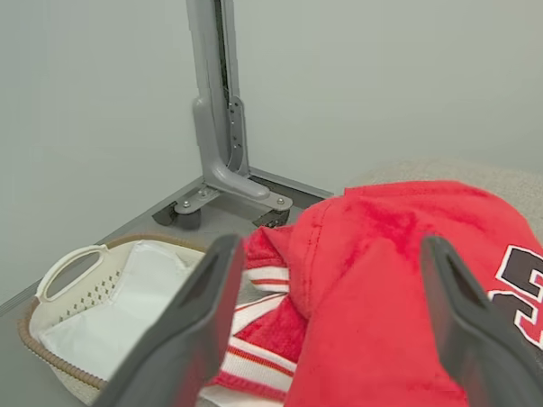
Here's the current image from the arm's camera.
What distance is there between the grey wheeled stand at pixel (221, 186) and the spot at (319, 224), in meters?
0.703 meters
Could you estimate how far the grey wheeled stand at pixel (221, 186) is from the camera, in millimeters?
964 millimeters
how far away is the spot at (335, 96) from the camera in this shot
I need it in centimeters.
80.4 centimeters
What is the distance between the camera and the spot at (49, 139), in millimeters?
660 millimeters
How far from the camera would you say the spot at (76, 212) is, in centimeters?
73.1 centimeters
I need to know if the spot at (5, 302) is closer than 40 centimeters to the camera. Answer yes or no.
no
